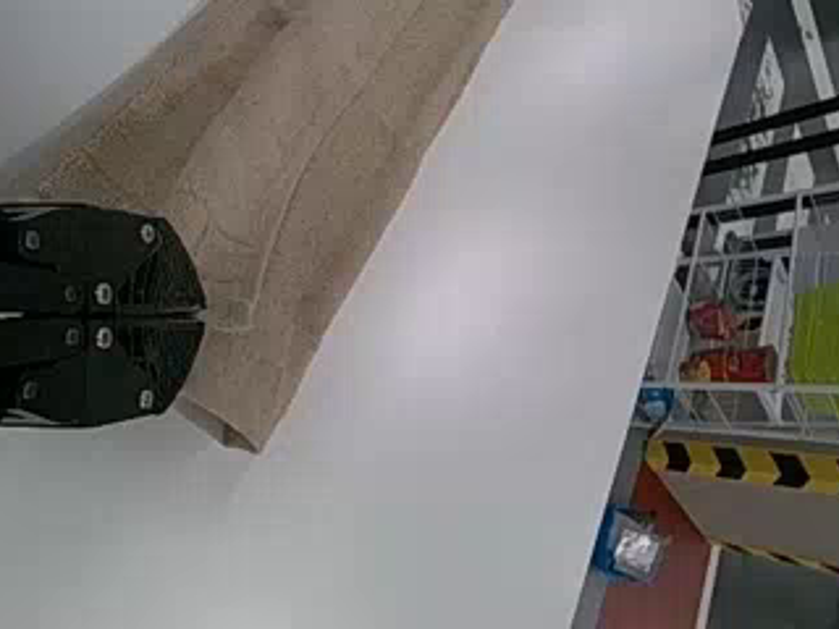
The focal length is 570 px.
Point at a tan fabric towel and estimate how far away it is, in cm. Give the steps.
Position in the image: (260, 134)
Opposite edges: (118, 83), (382, 229)
Span in the image = √((382 - 118)² + (229 - 83)²) = 302 px
Physical span ≈ 15.6 cm
Distance from the camera = focal length × physical span / span in the image = 570 × 15.6 / 302 = 29.4 cm
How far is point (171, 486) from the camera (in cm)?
26.8
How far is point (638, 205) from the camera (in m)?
0.614
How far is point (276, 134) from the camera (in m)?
0.303
